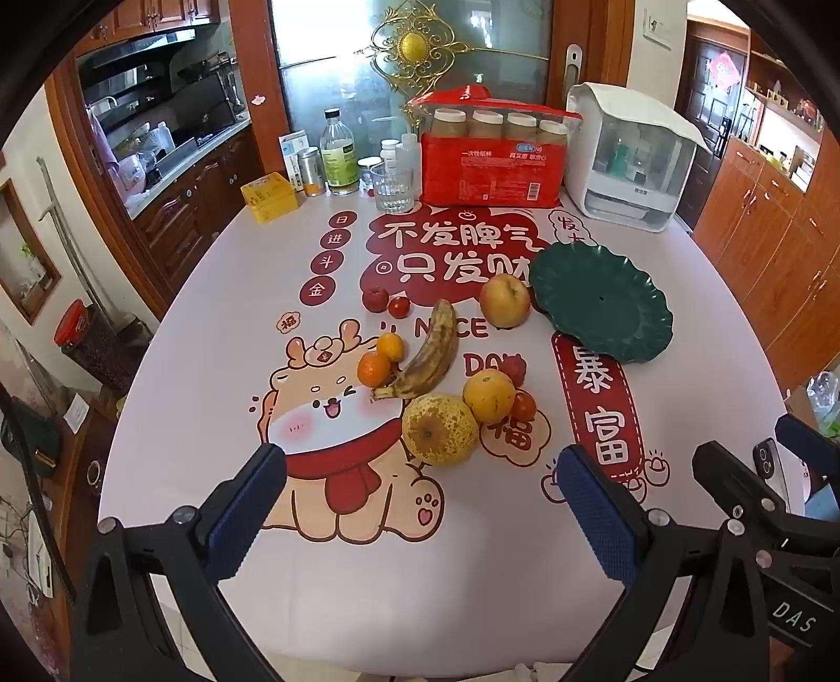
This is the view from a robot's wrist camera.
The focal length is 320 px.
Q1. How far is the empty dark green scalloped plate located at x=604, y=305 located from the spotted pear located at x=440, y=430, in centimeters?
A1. I get 32.5 centimeters.

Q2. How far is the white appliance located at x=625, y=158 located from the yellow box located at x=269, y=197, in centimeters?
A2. I get 73.9 centimeters.

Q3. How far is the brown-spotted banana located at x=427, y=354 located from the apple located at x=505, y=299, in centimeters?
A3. I get 11.5 centimeters.

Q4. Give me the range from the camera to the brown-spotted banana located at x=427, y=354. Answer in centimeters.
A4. Looks like 34.5 centimeters.

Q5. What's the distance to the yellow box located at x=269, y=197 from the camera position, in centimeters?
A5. 57.5 centimeters.

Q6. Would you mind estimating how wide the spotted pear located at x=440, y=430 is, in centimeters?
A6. Probably around 6.8 centimeters.

